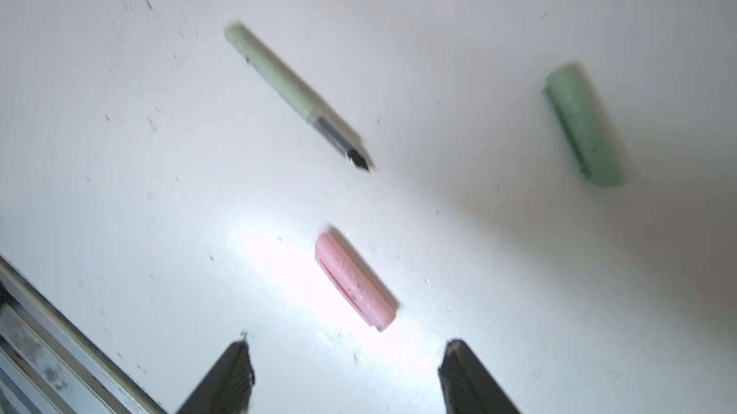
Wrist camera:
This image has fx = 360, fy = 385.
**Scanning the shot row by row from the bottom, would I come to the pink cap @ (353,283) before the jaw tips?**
No

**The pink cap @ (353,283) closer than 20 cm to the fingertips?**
Yes

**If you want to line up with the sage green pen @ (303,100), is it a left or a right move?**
Left

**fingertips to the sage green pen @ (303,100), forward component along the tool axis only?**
Roughly 14.0 cm

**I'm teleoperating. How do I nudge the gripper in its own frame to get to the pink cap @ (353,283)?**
0.5 cm to the right; 5.7 cm down; 8.4 cm forward

